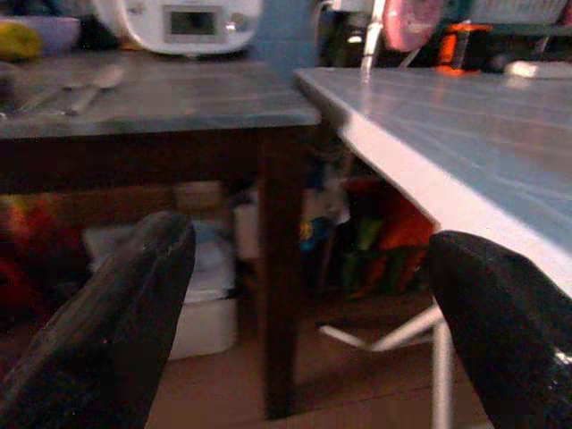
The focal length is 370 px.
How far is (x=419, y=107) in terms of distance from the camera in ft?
1.532

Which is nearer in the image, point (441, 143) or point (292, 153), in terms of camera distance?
point (441, 143)

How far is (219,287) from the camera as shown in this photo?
0.841m

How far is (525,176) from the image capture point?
27.7 cm

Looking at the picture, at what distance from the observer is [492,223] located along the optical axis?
0.234 metres

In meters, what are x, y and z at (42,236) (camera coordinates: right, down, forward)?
(-0.663, 0.058, 0.974)

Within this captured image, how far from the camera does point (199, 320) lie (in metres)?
0.887

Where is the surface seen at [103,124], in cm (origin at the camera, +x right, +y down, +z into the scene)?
(-19.6, -9.5, 38.2)

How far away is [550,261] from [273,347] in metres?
0.544

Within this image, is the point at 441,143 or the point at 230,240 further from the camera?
the point at 230,240

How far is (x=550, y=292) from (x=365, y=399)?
3.019 feet

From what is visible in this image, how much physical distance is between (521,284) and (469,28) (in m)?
0.762

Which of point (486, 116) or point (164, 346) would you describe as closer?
point (164, 346)

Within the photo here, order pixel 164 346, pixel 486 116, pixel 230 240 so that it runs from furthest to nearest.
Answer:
pixel 230 240, pixel 486 116, pixel 164 346

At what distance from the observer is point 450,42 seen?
70.6 centimetres

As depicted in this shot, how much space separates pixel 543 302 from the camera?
0.066 metres

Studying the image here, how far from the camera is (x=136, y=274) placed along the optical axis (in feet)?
0.227

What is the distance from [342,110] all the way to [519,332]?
0.437 metres

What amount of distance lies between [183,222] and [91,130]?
1.156 ft

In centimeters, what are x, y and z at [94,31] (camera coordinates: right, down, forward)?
(-44.6, -42.1, 82.9)

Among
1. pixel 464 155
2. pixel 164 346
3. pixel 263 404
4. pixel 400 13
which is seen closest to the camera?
pixel 164 346

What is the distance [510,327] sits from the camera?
0.068m

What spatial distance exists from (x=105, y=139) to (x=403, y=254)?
807 mm
